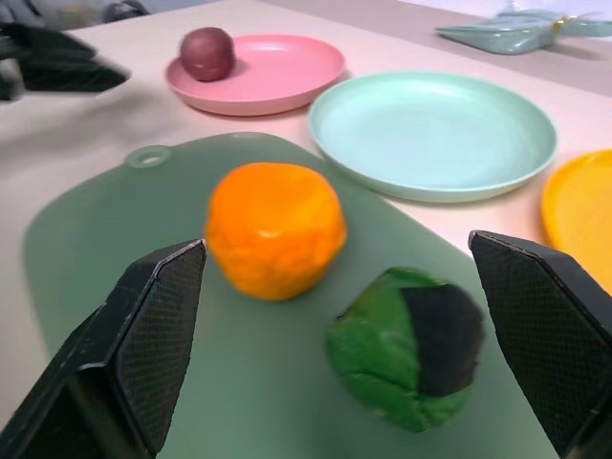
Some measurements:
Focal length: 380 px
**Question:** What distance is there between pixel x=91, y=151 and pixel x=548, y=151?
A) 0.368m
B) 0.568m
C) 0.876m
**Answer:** A

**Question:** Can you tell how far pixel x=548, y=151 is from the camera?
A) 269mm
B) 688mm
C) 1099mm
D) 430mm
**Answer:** A

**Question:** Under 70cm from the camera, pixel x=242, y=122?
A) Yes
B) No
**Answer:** A

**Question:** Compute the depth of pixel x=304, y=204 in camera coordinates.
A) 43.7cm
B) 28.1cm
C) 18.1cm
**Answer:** C

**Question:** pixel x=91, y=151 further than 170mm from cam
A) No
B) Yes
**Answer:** B

